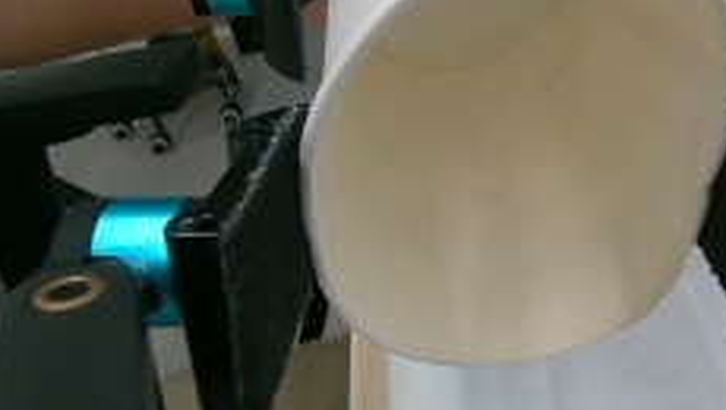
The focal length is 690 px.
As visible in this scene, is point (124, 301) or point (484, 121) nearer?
point (124, 301)

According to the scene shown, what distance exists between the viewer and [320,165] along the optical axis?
9.3 cm

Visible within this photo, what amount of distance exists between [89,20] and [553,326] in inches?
11.75

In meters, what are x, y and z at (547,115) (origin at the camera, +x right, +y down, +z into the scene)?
(0.041, -0.020, 0.147)

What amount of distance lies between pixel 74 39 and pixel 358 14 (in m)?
0.308

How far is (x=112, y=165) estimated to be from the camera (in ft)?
6.202

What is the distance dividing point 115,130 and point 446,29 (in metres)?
2.064

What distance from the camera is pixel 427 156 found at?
0.479ft

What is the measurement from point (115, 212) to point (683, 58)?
0.081 metres

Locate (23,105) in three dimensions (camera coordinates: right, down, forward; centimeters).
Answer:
(-20.3, -6.1, 44.7)

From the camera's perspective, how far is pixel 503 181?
14.4 cm

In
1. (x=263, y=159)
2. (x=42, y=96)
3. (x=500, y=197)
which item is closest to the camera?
(x=263, y=159)

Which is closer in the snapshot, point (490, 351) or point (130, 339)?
point (130, 339)

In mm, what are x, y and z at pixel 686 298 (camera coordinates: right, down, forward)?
(127, 37, 255)

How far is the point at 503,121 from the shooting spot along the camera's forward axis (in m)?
0.154

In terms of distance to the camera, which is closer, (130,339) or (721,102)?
(130,339)

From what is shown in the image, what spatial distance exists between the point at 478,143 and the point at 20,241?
438 mm

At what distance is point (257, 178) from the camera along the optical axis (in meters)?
0.085

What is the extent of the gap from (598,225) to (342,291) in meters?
0.054

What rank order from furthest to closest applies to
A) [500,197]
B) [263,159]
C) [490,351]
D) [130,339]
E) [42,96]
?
1. [42,96]
2. [500,197]
3. [490,351]
4. [263,159]
5. [130,339]

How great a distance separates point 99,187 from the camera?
1797 mm

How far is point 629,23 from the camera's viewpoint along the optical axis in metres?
0.113

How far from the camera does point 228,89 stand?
6.631 feet
